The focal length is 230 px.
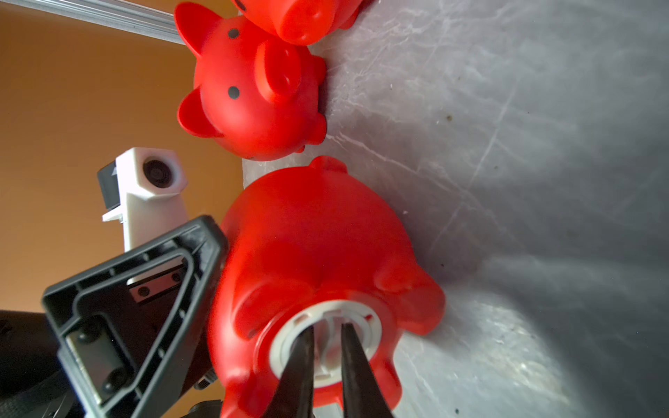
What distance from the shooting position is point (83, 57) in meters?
0.511

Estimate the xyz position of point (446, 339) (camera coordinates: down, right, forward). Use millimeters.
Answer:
(61, 58, 114)

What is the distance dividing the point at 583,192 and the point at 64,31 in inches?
33.21

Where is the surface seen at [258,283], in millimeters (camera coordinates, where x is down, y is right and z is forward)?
(24, -22, 75)

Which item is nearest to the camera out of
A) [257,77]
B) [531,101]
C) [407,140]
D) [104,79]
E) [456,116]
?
[531,101]

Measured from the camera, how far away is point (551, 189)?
0.078m

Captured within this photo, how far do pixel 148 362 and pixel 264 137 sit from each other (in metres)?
0.135

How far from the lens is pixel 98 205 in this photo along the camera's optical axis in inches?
20.02

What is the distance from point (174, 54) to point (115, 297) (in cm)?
68.7

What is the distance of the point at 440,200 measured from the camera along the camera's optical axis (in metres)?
0.114

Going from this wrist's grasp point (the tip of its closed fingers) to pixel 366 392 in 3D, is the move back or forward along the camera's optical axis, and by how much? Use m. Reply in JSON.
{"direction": "back", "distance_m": 0.033}

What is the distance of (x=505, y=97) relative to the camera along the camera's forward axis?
0.289 ft

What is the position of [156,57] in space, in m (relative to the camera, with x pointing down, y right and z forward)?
(-0.332, -0.414, 0.570)

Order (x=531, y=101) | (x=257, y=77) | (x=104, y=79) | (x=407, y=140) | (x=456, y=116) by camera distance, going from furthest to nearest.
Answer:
(x=104, y=79)
(x=257, y=77)
(x=407, y=140)
(x=456, y=116)
(x=531, y=101)

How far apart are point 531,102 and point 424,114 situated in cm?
4.5

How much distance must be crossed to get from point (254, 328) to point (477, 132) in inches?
4.36

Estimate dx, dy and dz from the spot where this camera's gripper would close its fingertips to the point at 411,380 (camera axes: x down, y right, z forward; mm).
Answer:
(43, 47, 39)

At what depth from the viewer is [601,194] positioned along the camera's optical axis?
68 mm

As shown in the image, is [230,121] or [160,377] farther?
[230,121]

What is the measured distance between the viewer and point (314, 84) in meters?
0.190

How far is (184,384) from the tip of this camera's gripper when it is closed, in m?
0.068

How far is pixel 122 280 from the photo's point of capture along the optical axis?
0.304 ft

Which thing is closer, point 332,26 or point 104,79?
point 332,26

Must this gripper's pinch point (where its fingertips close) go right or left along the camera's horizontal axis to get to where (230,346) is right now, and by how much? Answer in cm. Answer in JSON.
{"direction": "left", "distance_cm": 3.4}

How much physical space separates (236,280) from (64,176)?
663 millimetres

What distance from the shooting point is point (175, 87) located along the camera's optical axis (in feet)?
1.909
